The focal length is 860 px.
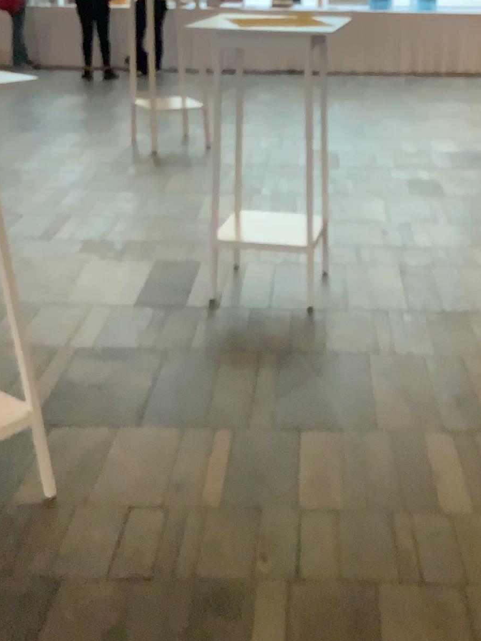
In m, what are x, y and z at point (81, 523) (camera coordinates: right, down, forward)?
(-0.45, 0.57, 2.46)

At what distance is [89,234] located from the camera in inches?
191

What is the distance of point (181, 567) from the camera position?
2271 mm

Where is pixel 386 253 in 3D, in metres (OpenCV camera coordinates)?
(0.76, -0.35, 4.48)

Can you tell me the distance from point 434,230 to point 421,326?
131 centimetres

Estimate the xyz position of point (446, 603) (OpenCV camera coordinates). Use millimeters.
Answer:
(510, 702, 2106)

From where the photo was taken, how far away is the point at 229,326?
12.1 feet

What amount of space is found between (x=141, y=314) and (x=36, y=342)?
0.47m

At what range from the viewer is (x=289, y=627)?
81.0 inches

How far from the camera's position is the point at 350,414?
3.00 metres

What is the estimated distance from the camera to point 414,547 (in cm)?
232

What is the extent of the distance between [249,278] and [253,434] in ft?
4.56

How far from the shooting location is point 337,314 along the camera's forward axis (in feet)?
12.4

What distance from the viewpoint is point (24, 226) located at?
501cm

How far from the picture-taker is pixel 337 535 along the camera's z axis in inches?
93.7

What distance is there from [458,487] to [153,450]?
973 millimetres
